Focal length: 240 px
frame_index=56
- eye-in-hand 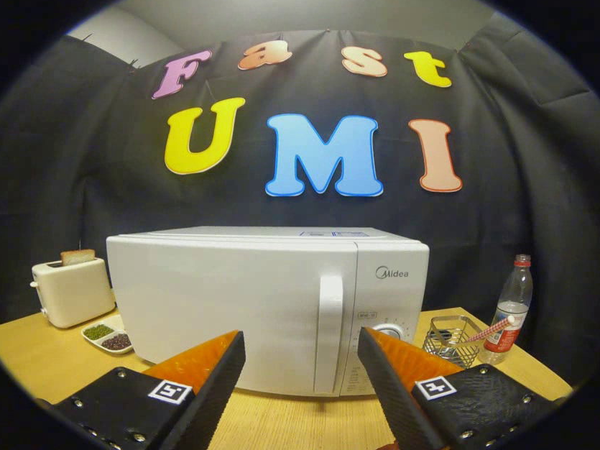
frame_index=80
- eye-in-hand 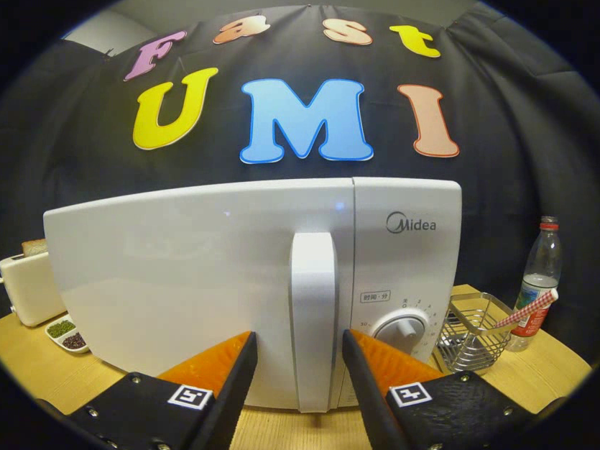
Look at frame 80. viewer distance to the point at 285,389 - 13.6 centimetres
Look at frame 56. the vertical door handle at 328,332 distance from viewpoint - 18.4 centimetres
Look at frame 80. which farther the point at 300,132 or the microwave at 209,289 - the point at 300,132
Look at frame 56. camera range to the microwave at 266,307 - 20.8 centimetres
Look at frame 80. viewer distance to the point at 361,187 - 11.5 centimetres
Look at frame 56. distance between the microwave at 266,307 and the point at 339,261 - 8.5 centimetres
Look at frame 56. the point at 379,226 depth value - 63.0 centimetres
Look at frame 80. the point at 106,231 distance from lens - 12.6 centimetres
